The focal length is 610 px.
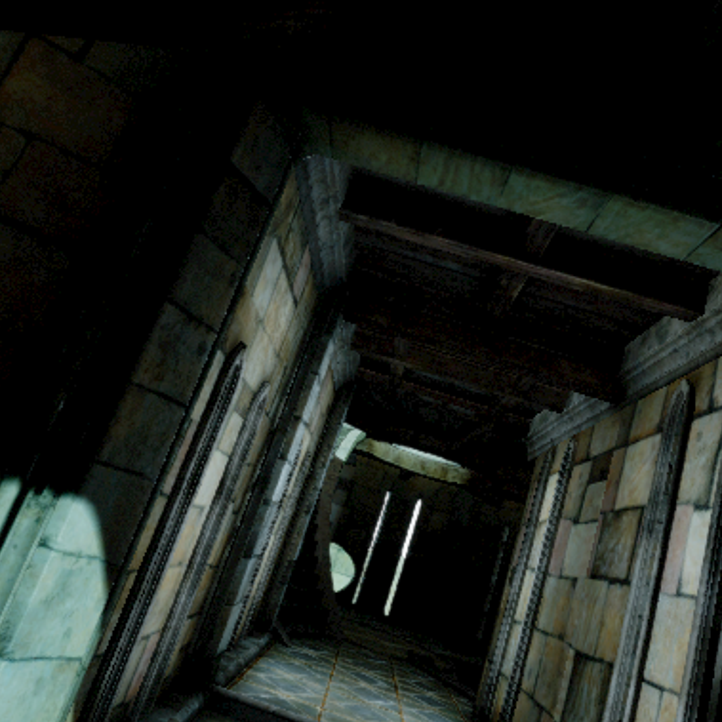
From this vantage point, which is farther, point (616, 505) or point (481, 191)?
point (616, 505)

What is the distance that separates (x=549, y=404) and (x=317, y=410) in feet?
9.94

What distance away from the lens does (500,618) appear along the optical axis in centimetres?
828

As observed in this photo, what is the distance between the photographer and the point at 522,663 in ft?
21.5

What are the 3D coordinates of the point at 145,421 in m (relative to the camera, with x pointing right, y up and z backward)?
(-0.92, -0.26, -2.62)

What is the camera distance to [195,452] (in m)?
3.60

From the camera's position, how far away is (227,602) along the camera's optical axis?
5.40m

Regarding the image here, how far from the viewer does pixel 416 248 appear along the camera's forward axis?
566 centimetres

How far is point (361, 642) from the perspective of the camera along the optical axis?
455 inches

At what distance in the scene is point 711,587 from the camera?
3.57 meters

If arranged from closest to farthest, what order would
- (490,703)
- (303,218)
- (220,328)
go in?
(220,328) < (303,218) < (490,703)

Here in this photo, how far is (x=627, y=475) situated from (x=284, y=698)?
4.18m

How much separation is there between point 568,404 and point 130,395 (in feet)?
20.4

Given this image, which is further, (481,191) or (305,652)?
(305,652)

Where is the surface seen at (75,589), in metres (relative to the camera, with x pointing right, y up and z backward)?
(-1.14, -0.92, -2.43)

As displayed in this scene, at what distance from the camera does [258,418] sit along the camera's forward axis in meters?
4.94

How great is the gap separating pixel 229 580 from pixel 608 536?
3447mm

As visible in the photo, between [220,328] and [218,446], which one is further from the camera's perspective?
[218,446]

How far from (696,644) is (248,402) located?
3324 mm

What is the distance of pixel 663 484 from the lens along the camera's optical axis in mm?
4683

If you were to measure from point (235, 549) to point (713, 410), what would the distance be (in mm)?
4071

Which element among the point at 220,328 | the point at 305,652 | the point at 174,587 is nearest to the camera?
the point at 220,328

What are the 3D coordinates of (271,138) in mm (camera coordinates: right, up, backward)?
(-438, 1091, -3051)
